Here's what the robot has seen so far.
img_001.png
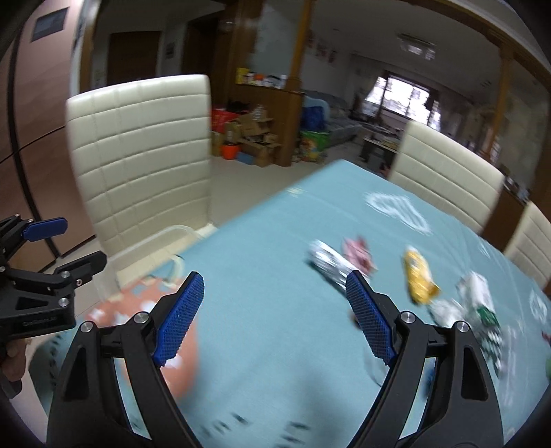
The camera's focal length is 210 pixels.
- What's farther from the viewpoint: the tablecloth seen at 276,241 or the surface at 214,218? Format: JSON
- {"value": "surface at 214,218"}
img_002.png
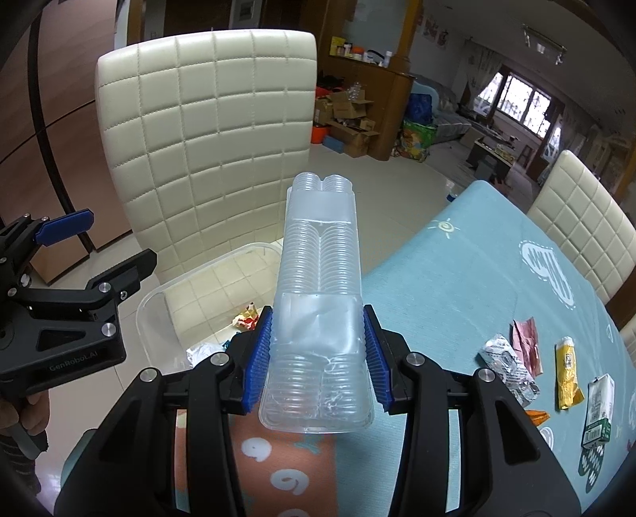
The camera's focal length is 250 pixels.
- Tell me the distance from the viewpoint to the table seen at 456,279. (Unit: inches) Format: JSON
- {"value_in": 8.7}
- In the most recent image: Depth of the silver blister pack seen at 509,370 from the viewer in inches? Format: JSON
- {"value_in": 5.3}
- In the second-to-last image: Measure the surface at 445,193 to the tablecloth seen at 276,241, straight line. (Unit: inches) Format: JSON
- {"value_in": 23.5}
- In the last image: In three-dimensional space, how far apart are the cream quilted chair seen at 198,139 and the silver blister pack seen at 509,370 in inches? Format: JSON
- {"value_in": 19.0}
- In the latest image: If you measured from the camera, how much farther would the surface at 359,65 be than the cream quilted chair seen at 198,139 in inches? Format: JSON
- {"value_in": 51.9}
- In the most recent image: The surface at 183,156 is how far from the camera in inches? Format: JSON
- {"value_in": 12.9}
